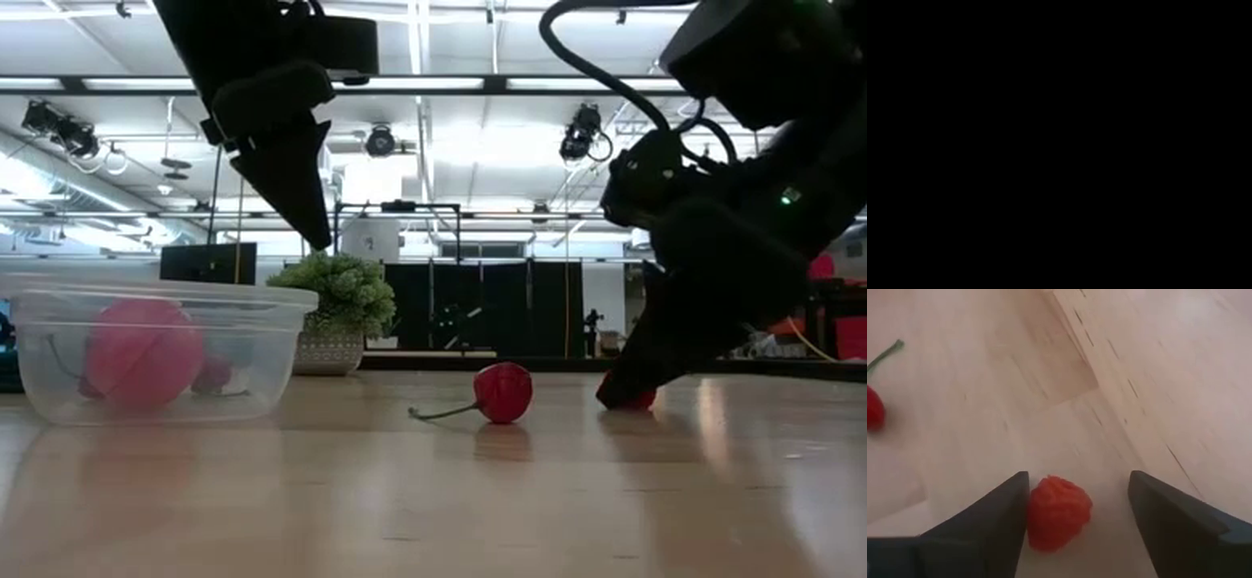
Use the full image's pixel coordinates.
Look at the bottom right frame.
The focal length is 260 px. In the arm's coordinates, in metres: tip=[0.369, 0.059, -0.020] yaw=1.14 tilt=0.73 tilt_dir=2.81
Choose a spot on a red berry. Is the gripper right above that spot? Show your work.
Red berry: pixel (1058, 512)
Spot straight below the gripper: (1084, 480)
Gap right in the image ≈ -0.009 m
Gap up in the image ≈ -0.014 m
Image right, in the arm's axes = (cos(yaw), sin(yaw)) = (cos(1.14), sin(1.14)) = (0.418, 0.909)
Image up, in the arm's axes = (-sin(yaw), cos(yaw)) = (-0.909, 0.418)
Move = gap right * image right + gap up * image up = -0.009 * (0.418, 0.909) + (-0.014) * (-0.909, 0.418) = (0.009, -0.014) m
New position = tip + move = (0.369, 0.059) + (0.009, -0.014) = (0.378, 0.045) m
Length of the move = sqrt(0.009^2 + (-0.014)^2) = 0.017 m
Lined up (within 0.02 m)? 0.017 < 0.02, so yes
